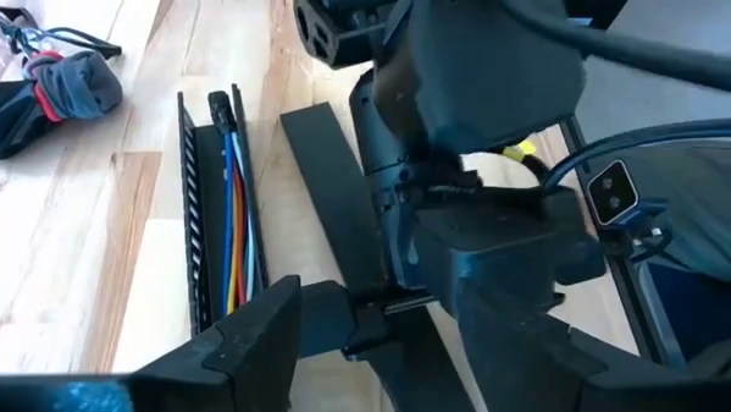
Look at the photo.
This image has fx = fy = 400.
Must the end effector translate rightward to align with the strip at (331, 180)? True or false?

False

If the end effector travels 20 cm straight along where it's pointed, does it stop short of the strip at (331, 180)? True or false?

True

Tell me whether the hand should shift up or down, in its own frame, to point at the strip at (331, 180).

Down

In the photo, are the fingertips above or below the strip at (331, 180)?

Below

